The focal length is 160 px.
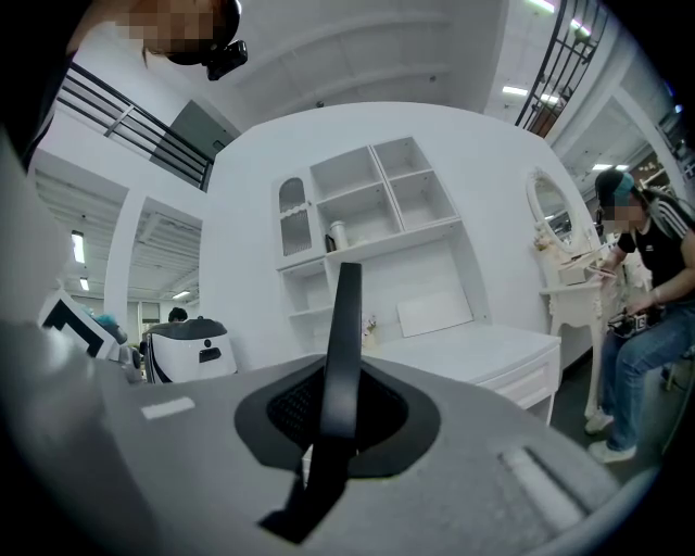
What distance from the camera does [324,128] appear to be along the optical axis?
128.3 cm

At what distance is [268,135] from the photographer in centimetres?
155.0

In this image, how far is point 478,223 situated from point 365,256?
0.752 meters

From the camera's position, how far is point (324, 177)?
102.0cm

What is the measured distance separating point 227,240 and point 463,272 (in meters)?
1.930

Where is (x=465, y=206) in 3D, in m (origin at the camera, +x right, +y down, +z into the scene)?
(0.766, -0.432, 0.864)

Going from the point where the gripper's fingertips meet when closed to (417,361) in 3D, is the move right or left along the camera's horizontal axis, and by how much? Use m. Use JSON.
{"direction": "right", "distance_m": 0.249}

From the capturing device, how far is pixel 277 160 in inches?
54.11

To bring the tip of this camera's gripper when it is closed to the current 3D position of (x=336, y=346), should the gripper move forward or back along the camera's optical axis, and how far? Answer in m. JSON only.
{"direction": "back", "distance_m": 0.026}

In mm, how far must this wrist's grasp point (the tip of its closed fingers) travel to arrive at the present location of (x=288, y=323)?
797

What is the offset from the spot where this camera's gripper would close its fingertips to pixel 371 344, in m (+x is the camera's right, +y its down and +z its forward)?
(0.136, 0.286, 0.643)

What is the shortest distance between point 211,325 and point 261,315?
0.365 m

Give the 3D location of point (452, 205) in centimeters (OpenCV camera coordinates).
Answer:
(51.8, -33.3, 67.6)

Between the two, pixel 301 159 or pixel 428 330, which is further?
pixel 301 159

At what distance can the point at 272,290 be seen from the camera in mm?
1140

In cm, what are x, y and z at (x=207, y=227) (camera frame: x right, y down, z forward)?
(-164.6, -56.7, 159.0)

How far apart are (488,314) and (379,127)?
157.5 cm

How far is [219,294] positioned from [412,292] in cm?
163.0

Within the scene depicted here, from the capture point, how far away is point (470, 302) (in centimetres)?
74.7

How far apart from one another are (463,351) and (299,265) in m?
0.803

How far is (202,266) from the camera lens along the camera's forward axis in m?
1.502

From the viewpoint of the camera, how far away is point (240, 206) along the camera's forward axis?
1.420 m

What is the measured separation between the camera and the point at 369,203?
963 mm

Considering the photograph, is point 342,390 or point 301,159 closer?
point 342,390

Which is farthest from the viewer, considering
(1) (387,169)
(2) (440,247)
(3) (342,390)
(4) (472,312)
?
(1) (387,169)

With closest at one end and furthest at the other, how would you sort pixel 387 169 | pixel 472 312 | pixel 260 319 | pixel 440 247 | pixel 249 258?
pixel 472 312 → pixel 440 247 → pixel 387 169 → pixel 260 319 → pixel 249 258

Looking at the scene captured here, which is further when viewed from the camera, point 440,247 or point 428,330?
point 440,247
